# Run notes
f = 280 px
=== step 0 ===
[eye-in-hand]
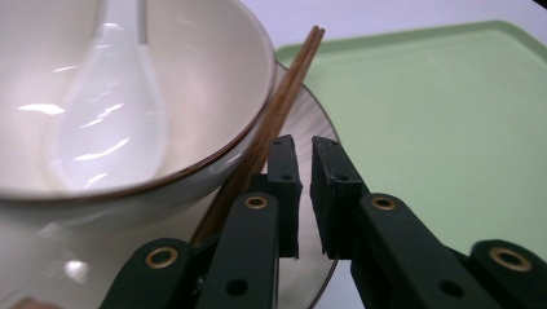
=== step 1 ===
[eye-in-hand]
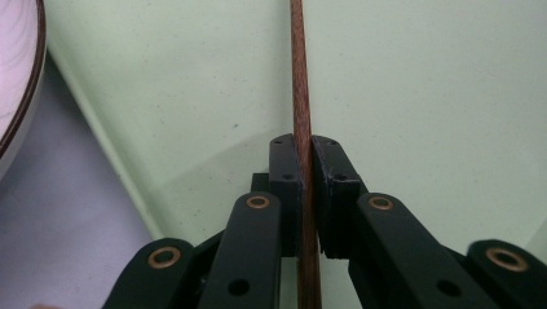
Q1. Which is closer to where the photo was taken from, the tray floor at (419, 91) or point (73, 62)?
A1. Point (73, 62)

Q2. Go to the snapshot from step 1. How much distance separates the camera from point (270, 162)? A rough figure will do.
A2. 9 cm

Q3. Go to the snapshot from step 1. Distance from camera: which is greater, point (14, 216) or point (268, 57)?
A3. Point (268, 57)

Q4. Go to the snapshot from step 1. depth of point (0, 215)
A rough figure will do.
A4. 9 cm

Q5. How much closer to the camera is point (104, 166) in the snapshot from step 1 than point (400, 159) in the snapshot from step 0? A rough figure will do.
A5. 9 cm

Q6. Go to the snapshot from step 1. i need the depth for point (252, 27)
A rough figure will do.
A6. 14 cm

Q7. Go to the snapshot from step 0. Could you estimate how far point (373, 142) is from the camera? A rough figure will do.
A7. 20 cm

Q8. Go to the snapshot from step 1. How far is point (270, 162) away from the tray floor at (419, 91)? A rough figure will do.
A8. 11 cm

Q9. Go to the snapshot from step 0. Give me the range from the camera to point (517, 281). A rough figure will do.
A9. 5 cm

